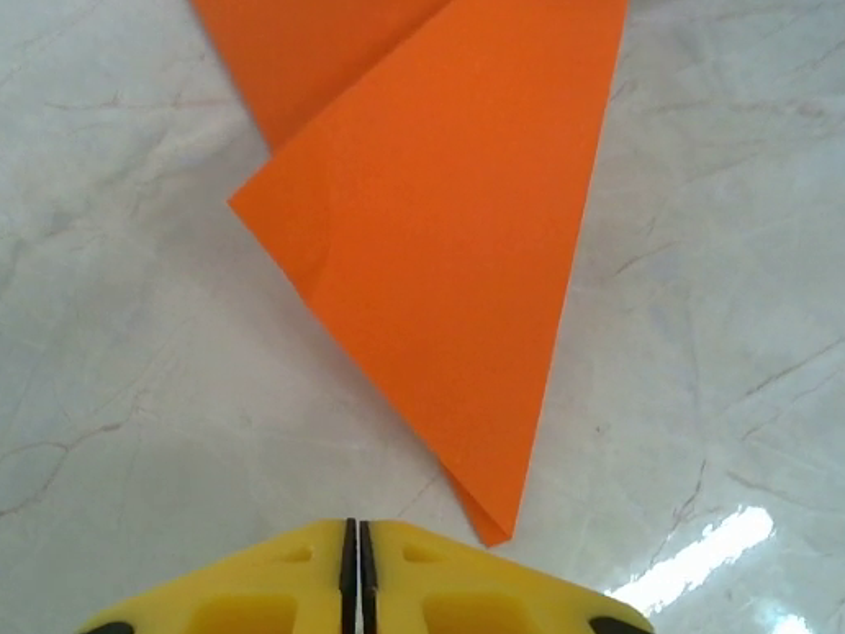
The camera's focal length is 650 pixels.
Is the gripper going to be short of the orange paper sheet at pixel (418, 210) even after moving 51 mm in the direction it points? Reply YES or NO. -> YES.
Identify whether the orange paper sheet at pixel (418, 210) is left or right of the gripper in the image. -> Right.
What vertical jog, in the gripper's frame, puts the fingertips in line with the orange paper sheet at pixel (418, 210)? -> Up 28 mm.
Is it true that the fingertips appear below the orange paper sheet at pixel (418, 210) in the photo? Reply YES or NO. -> YES.
